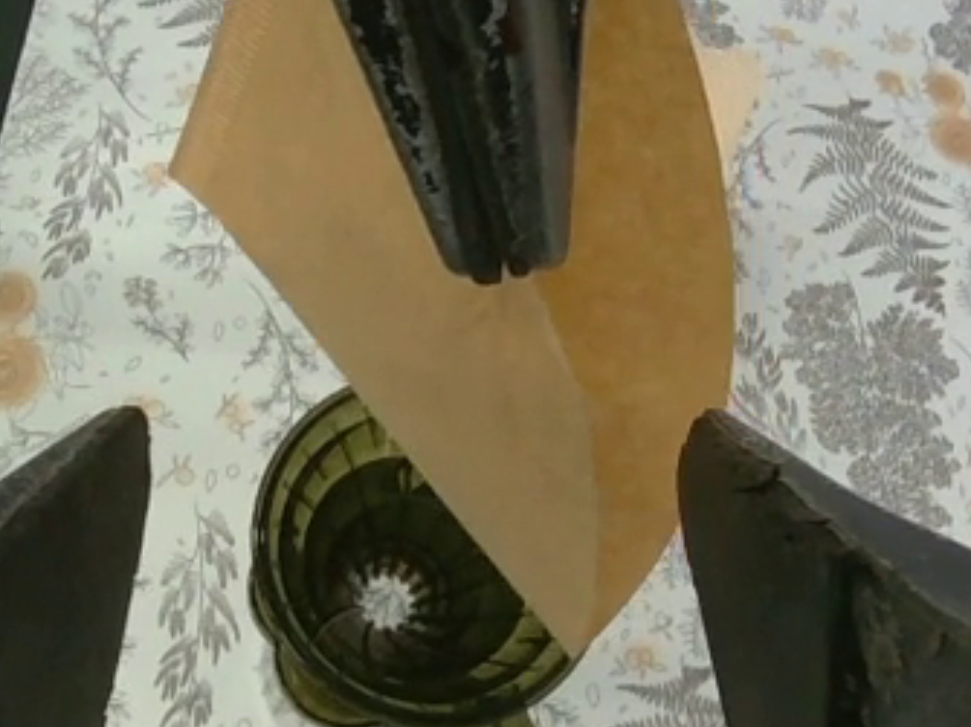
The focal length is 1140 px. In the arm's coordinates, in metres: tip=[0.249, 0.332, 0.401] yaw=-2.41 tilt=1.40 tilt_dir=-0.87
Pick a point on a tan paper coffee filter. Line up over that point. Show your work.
Tan paper coffee filter: at (543, 395)
Going straight down, the gripper lands at: (410, 439)
Offset right in the image ≈ 0.018 m
Offset up in the image ≈ 0.007 m
Image right, in the arm's axes = (cos(yaw), sin(yaw)) = (cos(-2.41), sin(-2.41)) = (-0.744, -0.668)
Image up, in the arm's axes = (-sin(yaw), cos(yaw)) = (0.668, -0.744)
Move = offset right × image right + offset up × image up = 0.018 × (-0.744, -0.668) + 0.007 × (0.668, -0.744) = (-0.009, -0.017) m
Target = tip + move = (0.249, 0.332) + (-0.009, -0.017) = (0.240, 0.315) m
Distance to move = √((-0.009)² + (-0.017)²) = 0.019 m
Lined up already (within 0.02 m)? 0.019 < 0.02, so yes
